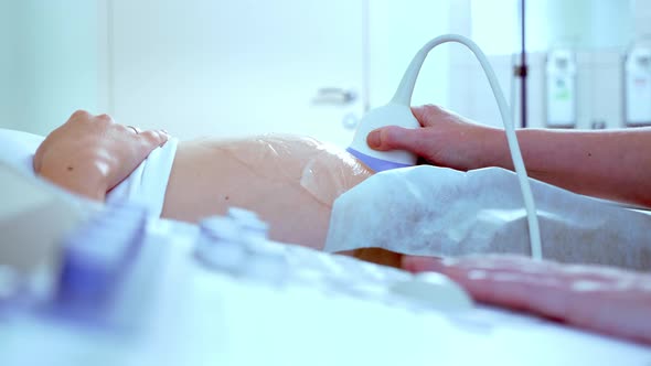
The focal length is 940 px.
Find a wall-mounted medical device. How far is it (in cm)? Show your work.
Position in the image: (561, 88)
Opposite edges: (561, 50), (561, 126)
Apparent size = 126 − 50 = 76 px
Actual size ≈ 25.0 cm
Depth = focal length × actual size / apparent size = 940 × 25.0 / 76 = 309.2 cm
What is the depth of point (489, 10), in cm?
279.3
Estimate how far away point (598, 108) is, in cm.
309.9
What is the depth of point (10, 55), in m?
1.829
